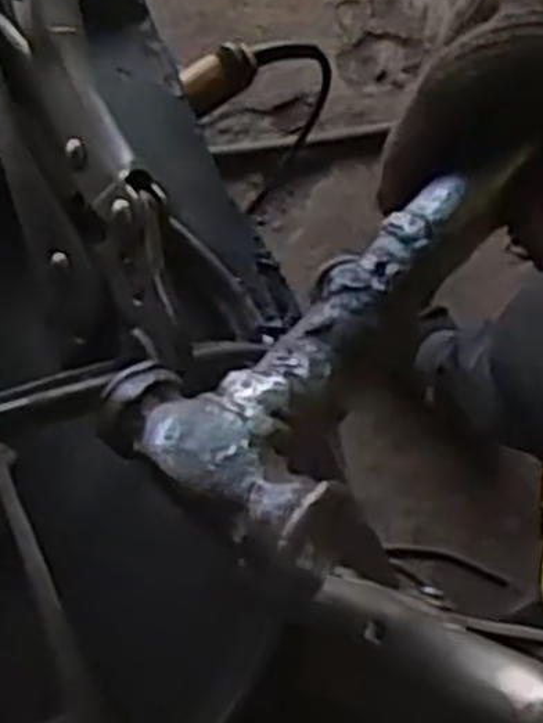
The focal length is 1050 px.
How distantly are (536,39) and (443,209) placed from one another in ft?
0.146

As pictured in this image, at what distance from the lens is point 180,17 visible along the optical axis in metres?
1.251

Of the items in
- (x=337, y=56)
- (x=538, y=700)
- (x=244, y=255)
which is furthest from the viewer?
(x=337, y=56)

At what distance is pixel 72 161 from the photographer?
0.892ft

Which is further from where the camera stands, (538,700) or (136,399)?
(136,399)

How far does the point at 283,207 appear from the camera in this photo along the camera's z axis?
1231mm

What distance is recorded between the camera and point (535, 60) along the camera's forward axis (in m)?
0.232

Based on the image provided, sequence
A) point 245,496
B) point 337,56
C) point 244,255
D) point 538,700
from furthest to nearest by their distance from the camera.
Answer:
point 337,56 → point 244,255 → point 245,496 → point 538,700

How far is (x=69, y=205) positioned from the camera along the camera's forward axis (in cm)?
27.5

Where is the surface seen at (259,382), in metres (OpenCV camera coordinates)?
(-0.003, 0.004, 0.231)

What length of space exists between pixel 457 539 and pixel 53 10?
0.964 meters

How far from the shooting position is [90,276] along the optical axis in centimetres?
27.8

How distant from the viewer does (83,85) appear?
268mm

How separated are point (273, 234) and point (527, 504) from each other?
418mm

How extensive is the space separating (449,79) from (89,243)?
102mm

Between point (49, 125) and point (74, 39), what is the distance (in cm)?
2.4

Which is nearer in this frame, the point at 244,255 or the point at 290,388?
the point at 290,388

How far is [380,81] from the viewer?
4.184 ft

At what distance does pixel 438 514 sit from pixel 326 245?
13.04 inches

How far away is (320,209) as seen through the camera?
1234 mm

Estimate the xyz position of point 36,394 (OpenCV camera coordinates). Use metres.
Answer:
(-0.055, 0.007, 0.251)

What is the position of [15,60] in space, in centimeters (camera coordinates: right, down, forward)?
(-7.0, -8.3, 28.3)
